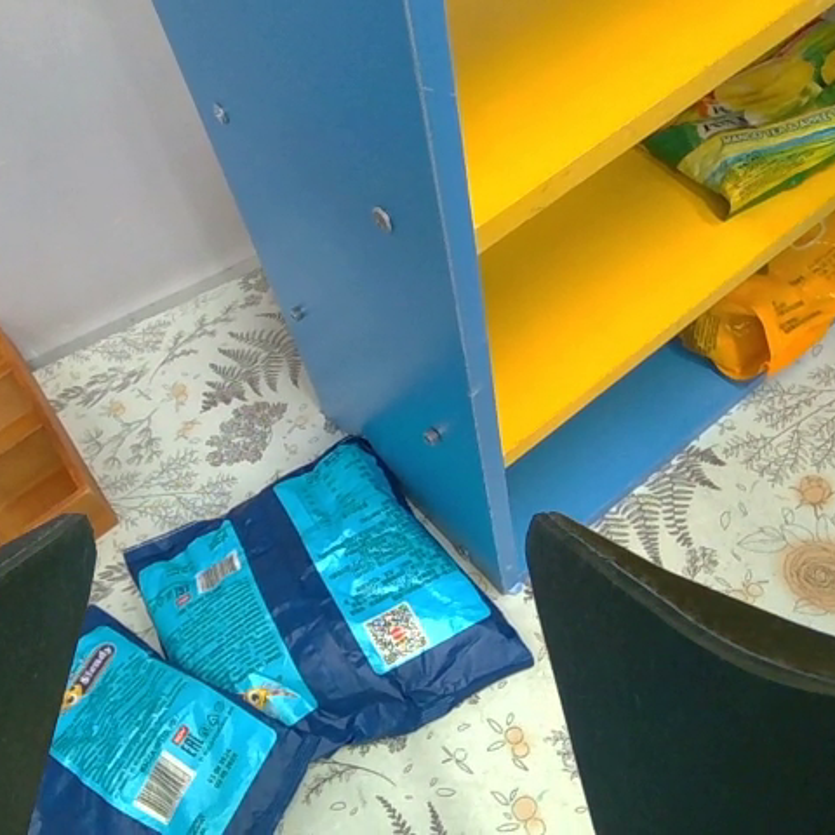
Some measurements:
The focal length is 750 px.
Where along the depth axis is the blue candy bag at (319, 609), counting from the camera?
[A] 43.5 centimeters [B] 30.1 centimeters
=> A
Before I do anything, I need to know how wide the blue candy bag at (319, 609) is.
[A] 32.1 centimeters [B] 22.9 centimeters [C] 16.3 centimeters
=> C
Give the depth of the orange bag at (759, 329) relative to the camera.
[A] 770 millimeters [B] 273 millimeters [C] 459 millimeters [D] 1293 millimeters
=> C
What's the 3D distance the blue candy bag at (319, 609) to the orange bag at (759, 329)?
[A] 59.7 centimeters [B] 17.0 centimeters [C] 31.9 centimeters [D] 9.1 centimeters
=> C
